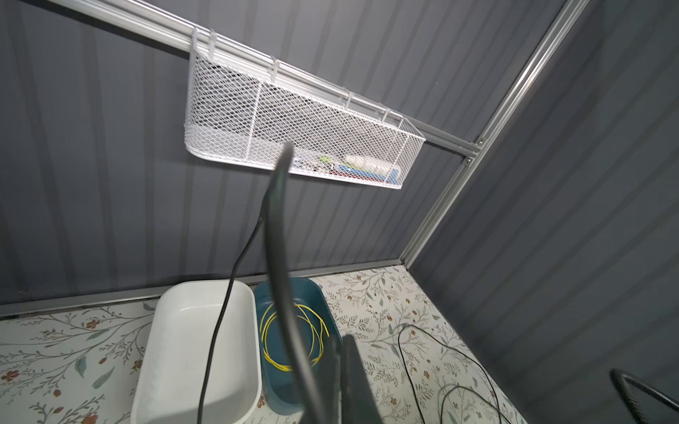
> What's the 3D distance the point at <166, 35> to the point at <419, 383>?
75.9 cm
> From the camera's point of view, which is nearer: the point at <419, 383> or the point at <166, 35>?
The point at <166, 35>
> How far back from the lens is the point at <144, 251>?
46.9 cm
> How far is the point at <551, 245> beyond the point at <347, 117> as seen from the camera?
26.6 cm
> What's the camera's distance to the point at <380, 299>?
73.3 cm
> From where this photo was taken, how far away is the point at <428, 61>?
50.9 cm
